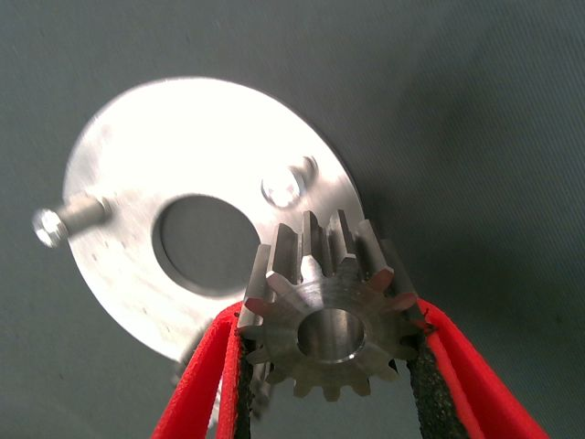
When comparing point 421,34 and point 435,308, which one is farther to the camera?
point 421,34

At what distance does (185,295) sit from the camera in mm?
171

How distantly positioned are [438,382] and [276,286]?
0.038 metres

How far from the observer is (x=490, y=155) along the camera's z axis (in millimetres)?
133

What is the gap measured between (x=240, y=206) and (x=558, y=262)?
13.2cm

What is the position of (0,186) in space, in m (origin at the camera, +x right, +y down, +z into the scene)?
(-0.146, -0.020, 0.172)

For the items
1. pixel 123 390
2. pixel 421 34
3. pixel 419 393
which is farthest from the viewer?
pixel 123 390

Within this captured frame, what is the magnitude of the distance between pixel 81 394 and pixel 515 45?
284 mm

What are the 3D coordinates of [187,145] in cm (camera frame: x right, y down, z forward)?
(-4.3, -3.3, 14.3)

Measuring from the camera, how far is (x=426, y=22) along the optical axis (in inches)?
4.81

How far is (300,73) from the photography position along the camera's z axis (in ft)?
0.439

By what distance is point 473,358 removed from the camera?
0.223 feet

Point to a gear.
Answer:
(332,315)

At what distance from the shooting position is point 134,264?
0.169 metres

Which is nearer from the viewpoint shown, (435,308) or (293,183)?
(435,308)

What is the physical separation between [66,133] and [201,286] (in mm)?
93

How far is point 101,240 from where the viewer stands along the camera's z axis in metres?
0.167

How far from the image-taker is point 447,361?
0.071 meters
